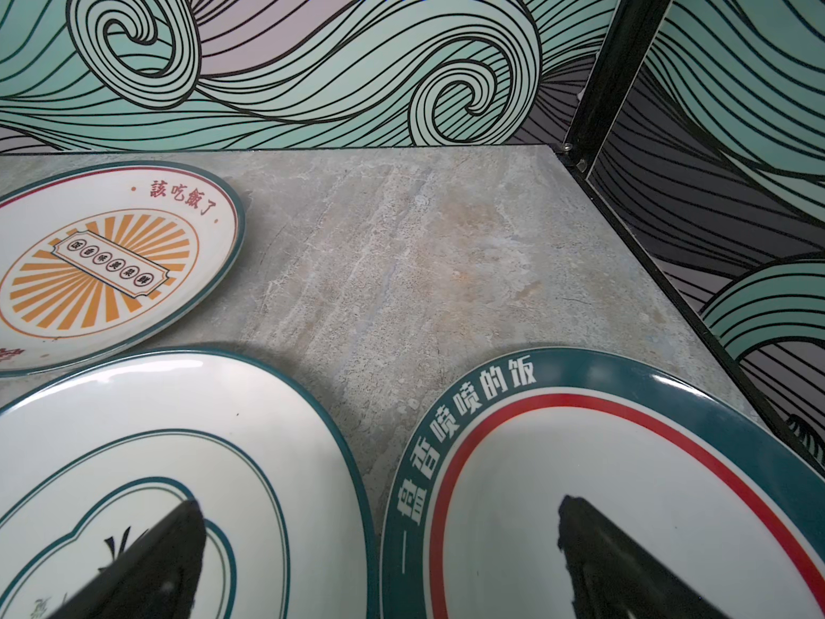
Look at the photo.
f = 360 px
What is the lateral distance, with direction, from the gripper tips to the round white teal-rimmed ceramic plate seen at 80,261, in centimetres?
21.6 to the left
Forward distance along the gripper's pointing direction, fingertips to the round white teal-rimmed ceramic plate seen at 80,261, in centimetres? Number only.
18.3
